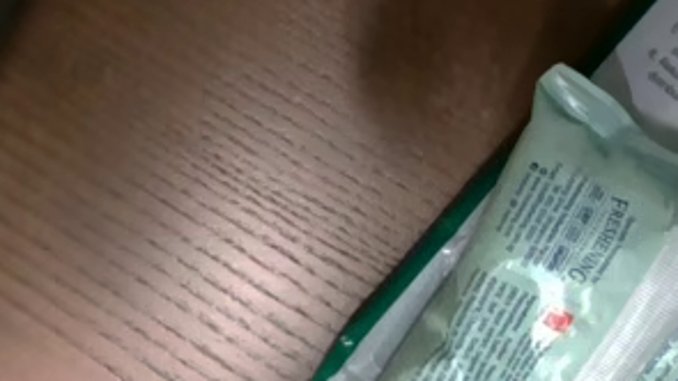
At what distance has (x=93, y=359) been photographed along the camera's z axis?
0.221 meters

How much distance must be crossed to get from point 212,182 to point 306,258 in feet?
0.107

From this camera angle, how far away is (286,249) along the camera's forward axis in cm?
20.4

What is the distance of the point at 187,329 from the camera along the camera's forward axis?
214 millimetres

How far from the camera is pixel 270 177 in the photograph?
0.657 ft

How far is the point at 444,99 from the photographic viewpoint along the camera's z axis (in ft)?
0.619

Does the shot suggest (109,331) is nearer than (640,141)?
No

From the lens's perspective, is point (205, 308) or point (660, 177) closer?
point (660, 177)

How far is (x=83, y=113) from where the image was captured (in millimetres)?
204

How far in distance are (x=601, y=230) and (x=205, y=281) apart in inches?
4.27

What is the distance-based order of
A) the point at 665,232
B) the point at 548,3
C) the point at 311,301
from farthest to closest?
the point at 311,301 > the point at 548,3 > the point at 665,232

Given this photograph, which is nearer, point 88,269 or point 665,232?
point 665,232

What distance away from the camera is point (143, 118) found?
20.2 cm

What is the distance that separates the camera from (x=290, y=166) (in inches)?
7.82

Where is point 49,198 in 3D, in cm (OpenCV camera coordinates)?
(-8.1, 0.2, 21.2)

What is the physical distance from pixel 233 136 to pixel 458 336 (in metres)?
0.079

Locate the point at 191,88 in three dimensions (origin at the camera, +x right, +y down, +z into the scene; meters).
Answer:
(-0.038, -0.027, 0.198)

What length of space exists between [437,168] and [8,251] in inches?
4.97

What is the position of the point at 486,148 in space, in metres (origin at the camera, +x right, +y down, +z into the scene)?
(0.037, -0.011, 0.190)

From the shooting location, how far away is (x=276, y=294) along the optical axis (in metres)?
0.207

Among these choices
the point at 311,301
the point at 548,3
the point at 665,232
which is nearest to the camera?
the point at 665,232

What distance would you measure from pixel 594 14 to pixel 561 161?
43 millimetres

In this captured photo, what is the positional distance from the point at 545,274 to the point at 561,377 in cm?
2.5
